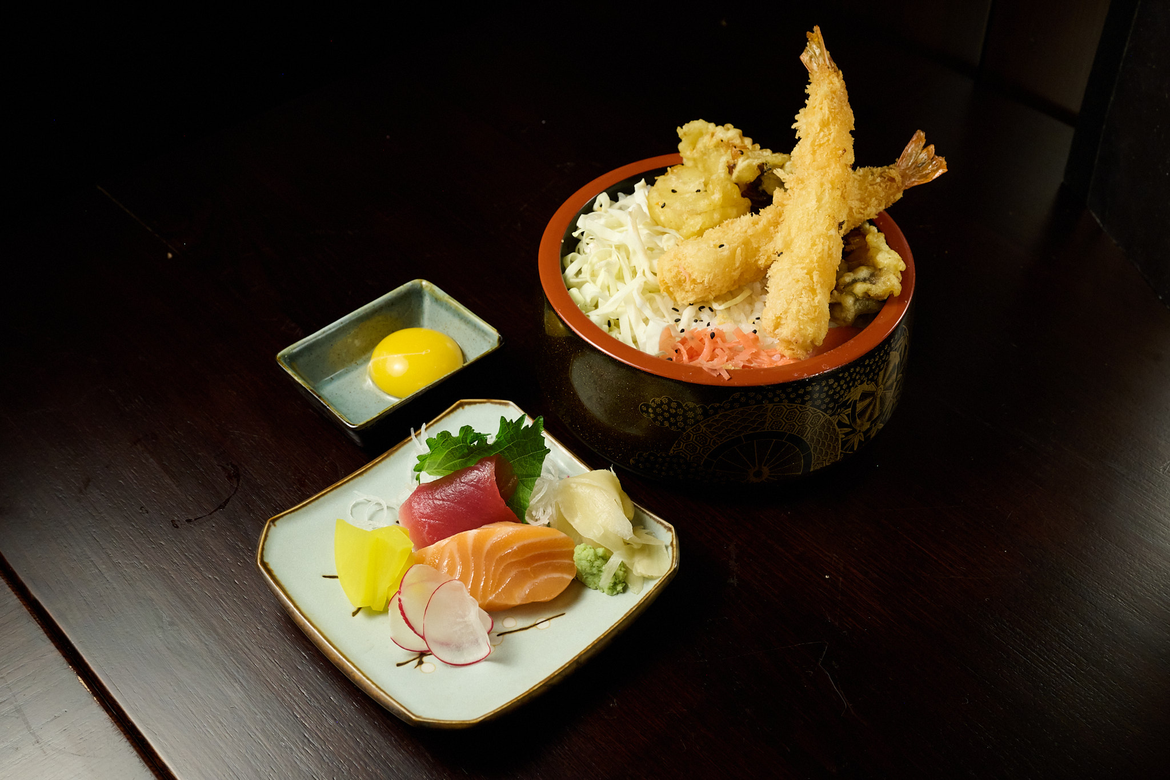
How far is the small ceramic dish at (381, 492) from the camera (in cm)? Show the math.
Edge pixels: (361, 688), (647, 510)
Real span ≈ 14.9 cm
Span in the image = √((647 − 361)² + (688 − 510)²) = 337 px
Focal length ≈ 1430 px
Depth = focal length × real span ÷ span in the image = 1430 × 14.9 ÷ 337 = 63.2 cm
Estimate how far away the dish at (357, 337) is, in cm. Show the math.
Edge pixels: (318, 407), (462, 304)
Real span ≈ 8.9 cm
Span in the image = √((462 − 318)² + (407 − 304)²) = 177 px
Depth = focal length × real span ÷ span in the image = 1430 × 8.9 ÷ 177 = 71.9 cm
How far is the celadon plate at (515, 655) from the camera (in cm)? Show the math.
Edge pixels: (386, 708), (648, 511)
Real span ≈ 14.5 cm
Span in the image = √((648 − 386)² + (708 − 511)²) = 328 px
Depth = focal length × real span ÷ span in the image = 1430 × 14.5 ÷ 328 = 63.2 cm
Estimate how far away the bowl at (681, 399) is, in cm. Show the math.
Edge pixels: (542, 317), (913, 317)
Real span ≈ 18.4 cm
Span in the image = 913 − 542 = 371 px
Depth = focal length × real span ÷ span in the image = 1430 × 18.4 ÷ 371 = 70.9 cm
